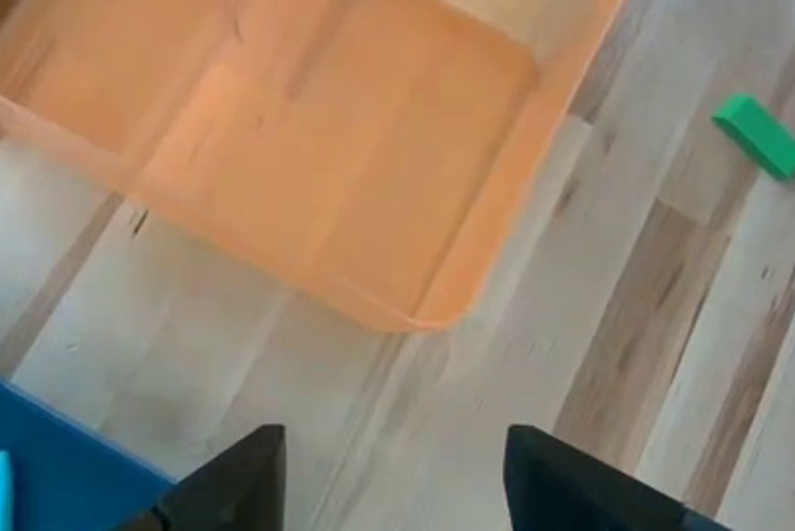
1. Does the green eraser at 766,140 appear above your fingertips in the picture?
Yep.
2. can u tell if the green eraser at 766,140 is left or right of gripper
Right, that's it.
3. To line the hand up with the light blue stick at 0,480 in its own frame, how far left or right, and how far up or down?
Move the gripper 154 millimeters to the left and 86 millimeters down.
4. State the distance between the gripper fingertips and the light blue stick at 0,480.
220 millimeters.
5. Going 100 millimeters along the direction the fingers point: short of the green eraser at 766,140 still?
yep
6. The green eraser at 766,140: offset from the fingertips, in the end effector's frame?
In the end effector's own frame, reaching the green eraser at 766,140 takes a move of 204 millimeters to the right, 43 millimeters up and 249 millimeters forward.
